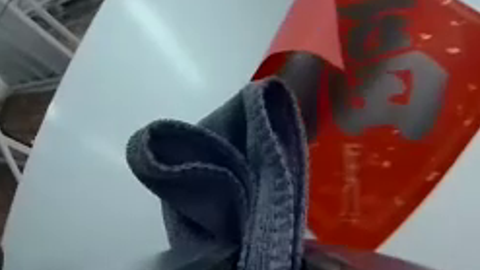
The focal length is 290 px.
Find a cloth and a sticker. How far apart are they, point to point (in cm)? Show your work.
Cloth: at (253, 216), depth: about 9.4 cm
Sticker: at (407, 100), depth: about 13.0 cm
Gap across the image: about 8.0 cm
Depth gap = 13.0 - 9.4 = 3.6 cm
Straight-line distance = sqrt(gap across the image^2 + depth gap^2) = sqrt(8.0^2 + 3.6^2) = 8.8 cm
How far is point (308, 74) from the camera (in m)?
0.148
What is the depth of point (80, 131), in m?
0.199
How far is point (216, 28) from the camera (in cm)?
20.5
